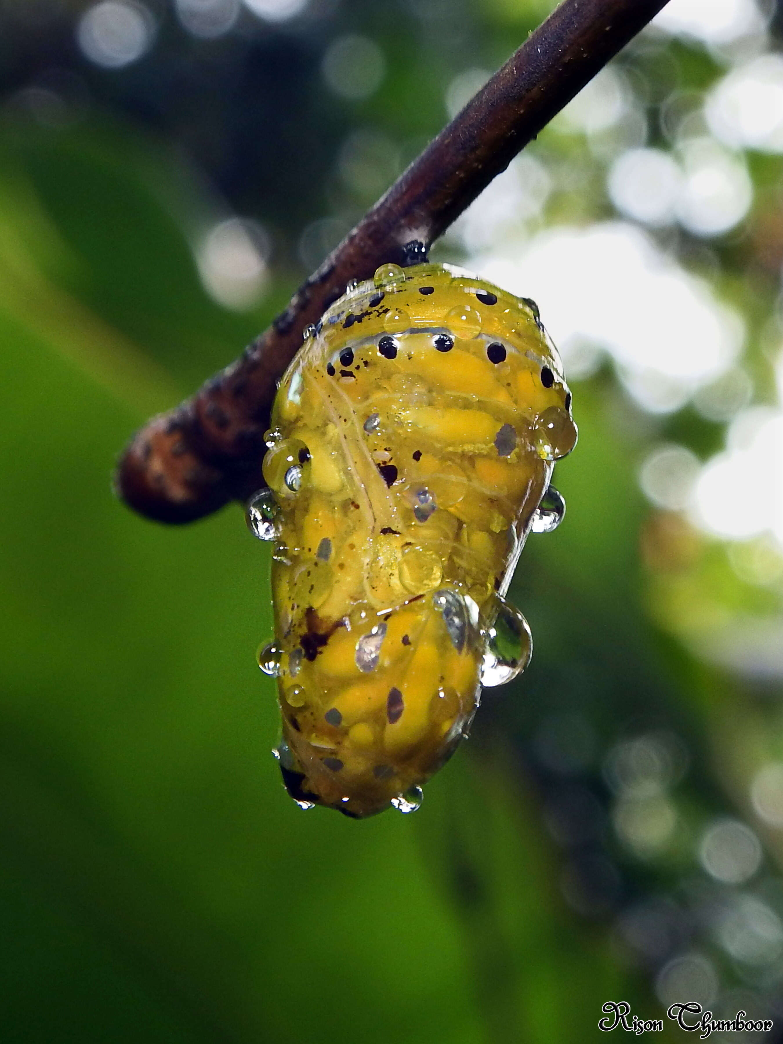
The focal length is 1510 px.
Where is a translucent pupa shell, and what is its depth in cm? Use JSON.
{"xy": [402, 523], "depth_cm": 5.3}
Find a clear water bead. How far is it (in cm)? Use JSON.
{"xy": [505, 646], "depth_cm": 5.4}
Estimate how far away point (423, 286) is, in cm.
5.5
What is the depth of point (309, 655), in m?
0.053
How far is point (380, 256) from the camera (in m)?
0.054
